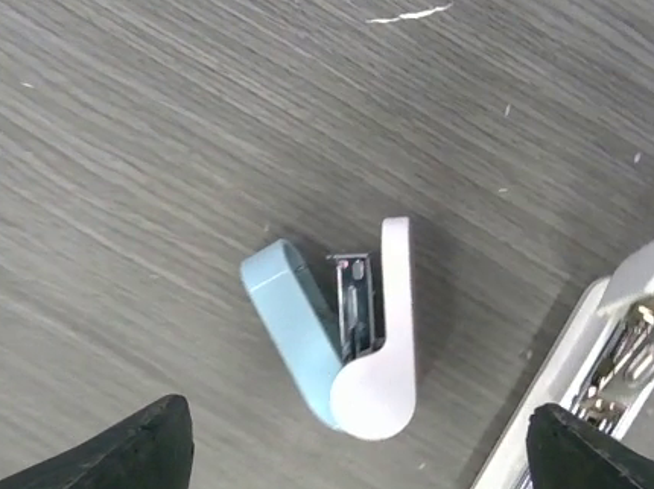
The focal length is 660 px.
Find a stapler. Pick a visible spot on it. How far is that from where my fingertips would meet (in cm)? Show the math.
Where the fingertips would meet: at (357, 416), depth ≈ 14.9 cm
Stapler: at (349, 350), depth ≈ 20.1 cm
Ahead = object depth − fingertip depth = 20.1 − 14.9 = 5.2 cm
Right of the fingertips ≈ -0.4 cm
Down from the fingertips ≈ -1.4 cm
Total distance = √(ahead² + right² + down²) = √(5.2² + (-0.4)² + (-1.4)²) = 5.4 cm
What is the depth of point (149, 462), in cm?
12.0
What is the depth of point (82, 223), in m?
0.222
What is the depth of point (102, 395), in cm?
23.3
